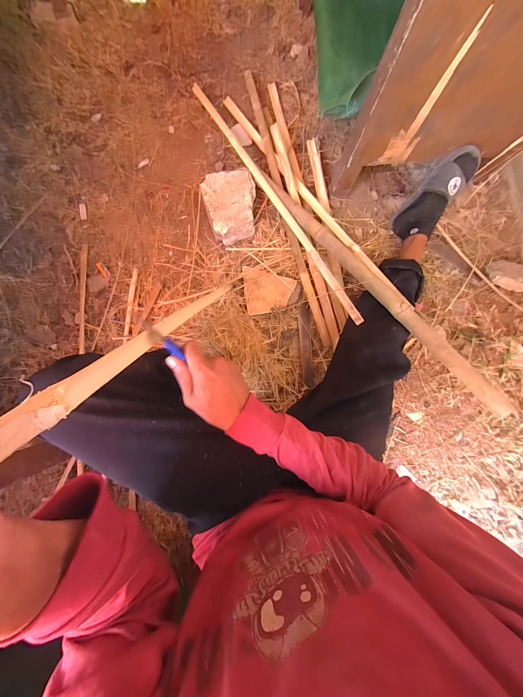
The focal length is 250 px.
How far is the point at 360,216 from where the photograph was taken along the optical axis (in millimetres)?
821

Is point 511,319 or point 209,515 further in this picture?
point 511,319

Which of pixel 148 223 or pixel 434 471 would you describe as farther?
pixel 148 223

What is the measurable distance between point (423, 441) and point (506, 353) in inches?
14.23

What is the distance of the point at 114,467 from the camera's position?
0.34 m

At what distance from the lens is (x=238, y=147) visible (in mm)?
796

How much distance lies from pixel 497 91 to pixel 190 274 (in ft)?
2.83

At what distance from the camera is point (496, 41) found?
17.88 inches

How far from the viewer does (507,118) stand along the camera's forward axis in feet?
2.04

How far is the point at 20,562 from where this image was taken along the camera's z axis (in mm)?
121

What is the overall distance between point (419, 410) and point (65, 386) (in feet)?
2.83

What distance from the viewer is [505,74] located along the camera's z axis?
20.51 inches

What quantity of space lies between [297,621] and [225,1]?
1.65 m

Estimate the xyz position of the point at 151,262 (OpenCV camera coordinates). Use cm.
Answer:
(-36.9, -28.9, 84.2)

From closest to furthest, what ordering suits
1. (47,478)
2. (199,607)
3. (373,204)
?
(199,607) < (47,478) < (373,204)

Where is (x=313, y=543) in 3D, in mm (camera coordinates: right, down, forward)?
(55, 210, 270)

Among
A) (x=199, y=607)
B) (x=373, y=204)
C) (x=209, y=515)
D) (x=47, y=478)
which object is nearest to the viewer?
(x=199, y=607)

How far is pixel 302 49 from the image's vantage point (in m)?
0.90

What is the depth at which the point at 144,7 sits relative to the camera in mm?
942

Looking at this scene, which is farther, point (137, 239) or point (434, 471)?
point (137, 239)

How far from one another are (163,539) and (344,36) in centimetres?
144.7

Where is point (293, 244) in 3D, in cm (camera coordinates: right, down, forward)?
(10.0, -32.2, 78.0)

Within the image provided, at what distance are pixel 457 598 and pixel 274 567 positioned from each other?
158mm
